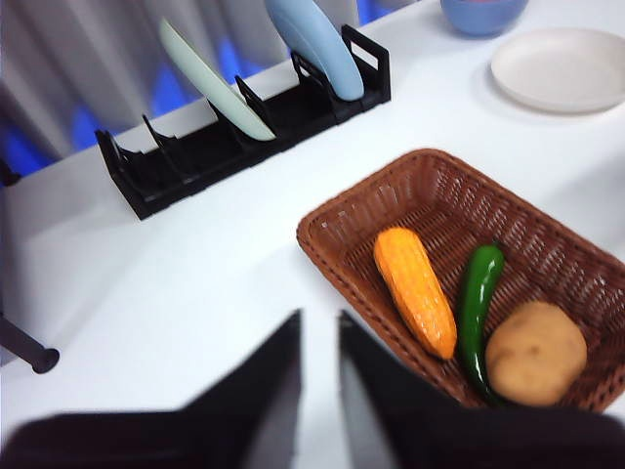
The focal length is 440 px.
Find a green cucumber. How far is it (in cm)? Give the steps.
Pixel: (477, 309)
Endpoints: (477, 391), (482, 245)
Span in pixels = √((482 − 477)² + (391 − 245)²) = 146 px
Real span ≈ 13.4 cm
Depth = focal length × real span ÷ span in pixels = 440 × 13.4 ÷ 146 = 40.4 cm
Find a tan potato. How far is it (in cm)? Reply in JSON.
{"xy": [535, 352], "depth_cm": 31.1}
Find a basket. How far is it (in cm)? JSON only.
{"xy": [430, 185], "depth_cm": 50.1}
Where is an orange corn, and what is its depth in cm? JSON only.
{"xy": [418, 291], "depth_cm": 37.7}
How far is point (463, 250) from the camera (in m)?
0.458
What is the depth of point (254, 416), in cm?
7.4
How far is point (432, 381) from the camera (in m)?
0.329
